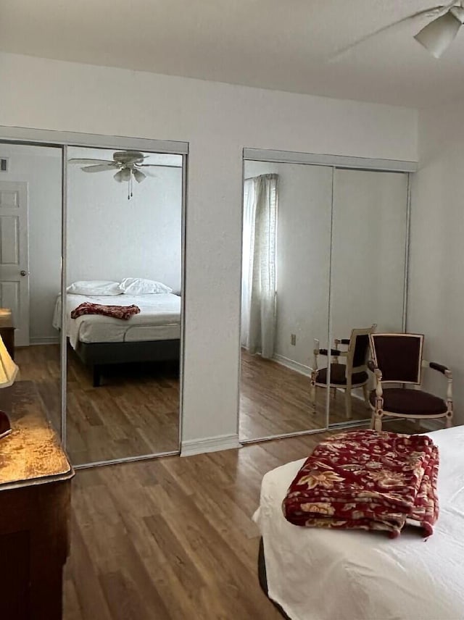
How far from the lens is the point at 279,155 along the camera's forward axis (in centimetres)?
417

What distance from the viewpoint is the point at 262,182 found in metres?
4.20

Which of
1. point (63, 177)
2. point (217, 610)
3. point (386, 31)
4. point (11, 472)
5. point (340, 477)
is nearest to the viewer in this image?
point (11, 472)

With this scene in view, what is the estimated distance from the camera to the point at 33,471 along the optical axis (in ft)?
5.50

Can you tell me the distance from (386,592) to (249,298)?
285cm

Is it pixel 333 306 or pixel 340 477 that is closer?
pixel 340 477

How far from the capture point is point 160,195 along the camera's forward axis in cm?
389

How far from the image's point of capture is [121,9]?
2.72 m

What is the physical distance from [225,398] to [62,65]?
2337 millimetres

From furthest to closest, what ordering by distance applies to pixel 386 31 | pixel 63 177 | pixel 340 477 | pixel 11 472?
pixel 63 177 > pixel 386 31 > pixel 340 477 > pixel 11 472

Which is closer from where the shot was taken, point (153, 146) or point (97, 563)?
point (97, 563)

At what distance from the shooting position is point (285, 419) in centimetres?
448

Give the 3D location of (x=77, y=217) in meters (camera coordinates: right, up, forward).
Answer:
(-0.94, 0.56, 3.68)

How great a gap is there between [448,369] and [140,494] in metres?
2.30

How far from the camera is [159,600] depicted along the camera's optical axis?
2.46 metres

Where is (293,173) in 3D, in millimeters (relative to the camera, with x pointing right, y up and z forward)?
(433, 966, 4281)

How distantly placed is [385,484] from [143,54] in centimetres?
264

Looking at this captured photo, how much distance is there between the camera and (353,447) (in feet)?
7.43

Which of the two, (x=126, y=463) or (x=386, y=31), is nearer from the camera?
(x=386, y=31)

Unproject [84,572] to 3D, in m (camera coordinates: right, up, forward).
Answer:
(-0.64, -1.15, 2.64)

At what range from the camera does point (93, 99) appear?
362 cm

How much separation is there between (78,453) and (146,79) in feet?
7.78

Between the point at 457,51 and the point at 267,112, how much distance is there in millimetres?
1317
